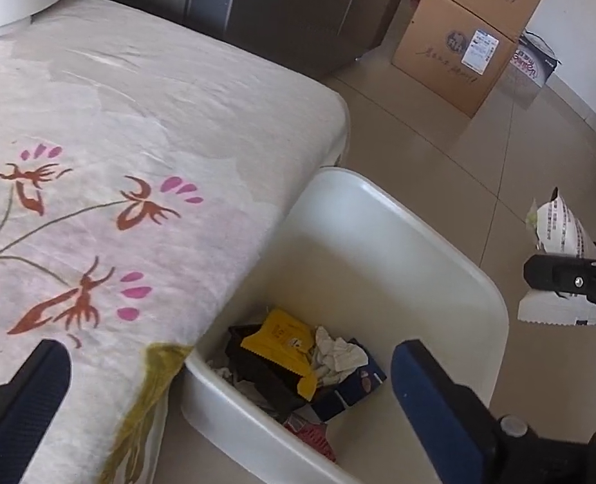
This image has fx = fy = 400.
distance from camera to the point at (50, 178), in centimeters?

Roughly 18.5 cm

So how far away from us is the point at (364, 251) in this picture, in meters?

Roughly 0.384 m

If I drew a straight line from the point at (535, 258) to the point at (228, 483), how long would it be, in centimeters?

Roughly 39.1 cm

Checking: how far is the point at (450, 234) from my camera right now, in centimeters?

Roughly 77.3 cm

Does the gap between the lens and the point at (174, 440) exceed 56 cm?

No

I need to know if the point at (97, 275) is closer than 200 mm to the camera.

Yes

